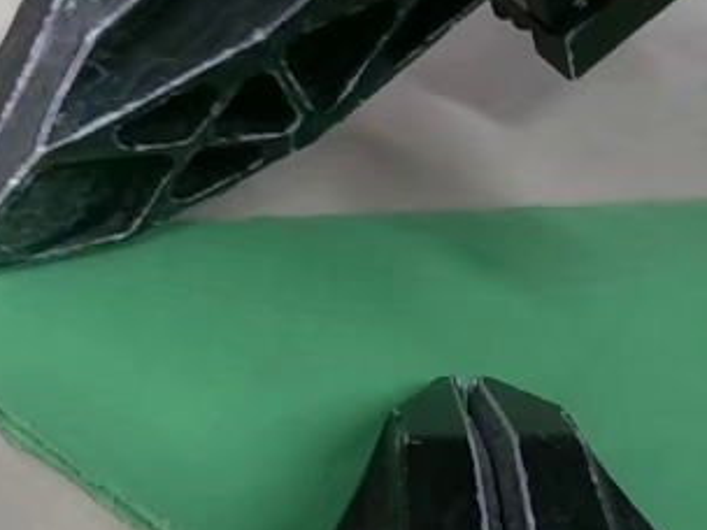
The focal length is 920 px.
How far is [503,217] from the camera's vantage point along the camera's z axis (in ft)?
0.405

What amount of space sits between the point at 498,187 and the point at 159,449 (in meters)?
0.059

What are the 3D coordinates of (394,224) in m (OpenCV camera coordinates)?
(0.005, -0.005, 0.118)

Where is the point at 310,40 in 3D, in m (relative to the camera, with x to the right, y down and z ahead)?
(-0.004, -0.023, 0.095)

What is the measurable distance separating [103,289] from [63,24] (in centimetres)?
2.9

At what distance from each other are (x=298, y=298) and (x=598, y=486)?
0.156 ft

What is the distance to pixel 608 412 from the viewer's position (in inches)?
4.24

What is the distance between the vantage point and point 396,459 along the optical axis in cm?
7.3

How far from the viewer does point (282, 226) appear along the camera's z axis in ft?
0.375

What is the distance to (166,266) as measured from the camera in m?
0.108

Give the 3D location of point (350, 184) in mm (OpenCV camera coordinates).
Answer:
(0, -10, 122)

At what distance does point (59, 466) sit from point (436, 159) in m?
0.065

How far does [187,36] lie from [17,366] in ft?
0.127

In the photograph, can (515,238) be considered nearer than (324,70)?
No

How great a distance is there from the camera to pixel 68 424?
0.312 feet

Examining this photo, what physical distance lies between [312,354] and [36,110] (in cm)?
3.8

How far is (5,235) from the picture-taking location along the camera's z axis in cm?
9.9

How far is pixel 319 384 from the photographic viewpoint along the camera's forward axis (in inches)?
4.03

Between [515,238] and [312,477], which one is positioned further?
[515,238]

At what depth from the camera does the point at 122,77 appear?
9.0 centimetres
